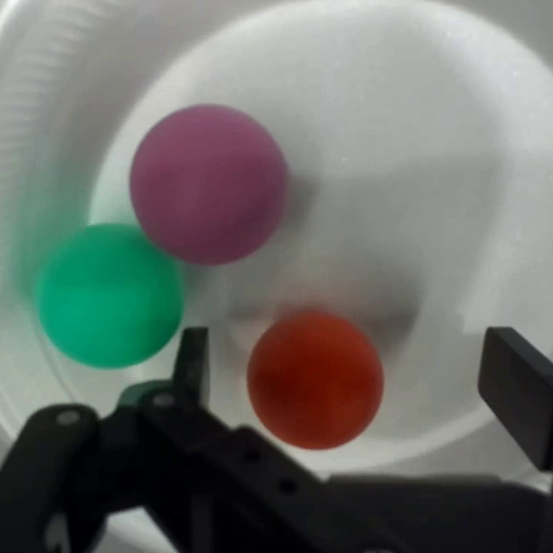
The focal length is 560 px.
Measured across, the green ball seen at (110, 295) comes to 3.9 centimeters.
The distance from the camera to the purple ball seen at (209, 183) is 13.8 centimeters.
